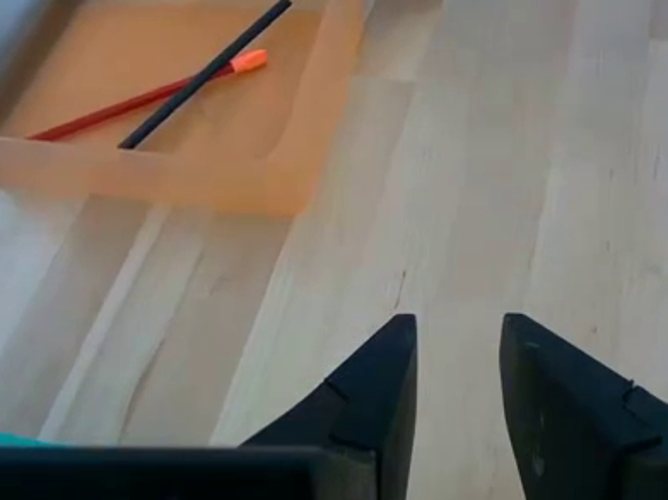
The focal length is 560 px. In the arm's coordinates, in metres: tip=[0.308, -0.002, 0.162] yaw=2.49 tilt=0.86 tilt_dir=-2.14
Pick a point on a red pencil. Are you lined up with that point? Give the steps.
Red pencil: at (250, 60)
Going straight down, the gripper lands at: (464, 469)
Offset right in the picture ≈ -0.134 m
Offset up in the picture ≈ 0.263 m
Picture right, in the arm's axes = (cos(yaw), sin(yaw)) = (cos(2.49), sin(2.49)) = (-0.795, 0.606)
Picture up, in the arm's axes = (-sin(yaw), cos(yaw)) = (-0.606, -0.795)
Move = offset right × picture right + offset up × picture up = -0.134 × (-0.795, 0.606) + 0.263 × (-0.606, -0.795) = (-0.053, -0.290) m
New position = tip + move = (0.308, -0.002) + (-0.053, -0.290) = (0.255, -0.292) m
Distance to move = √((-0.053)² + (-0.290)²) = 0.295 m
Lined up (within 0.02 m)? 0.295 ≥ 0.02, so no
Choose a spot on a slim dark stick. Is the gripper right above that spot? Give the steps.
Slim dark stick: at (284, 2)
Going straight down, the gripper lands at: (464, 469)
Offset right in the picture ≈ -0.112 m
Offset up in the picture ≈ 0.308 m
Picture right, in the arm's axes = (cos(yaw), sin(yaw)) = (cos(2.49), sin(2.49)) = (-0.795, 0.606)
Picture up, in the arm's axes = (-sin(yaw), cos(yaw)) = (-0.606, -0.795)
Move = offset right × picture right + offset up × picture up = -0.112 × (-0.795, 0.606) + 0.308 × (-0.606, -0.795) = (-0.098, -0.313) m
New position = tip + move = (0.308, -0.002) + (-0.098, -0.313) = (0.210, -0.315) m
Distance to move = √((-0.098)² + (-0.313)²) = 0.328 m
Lined up (within 0.02 m)? 0.328 ≥ 0.02, so no
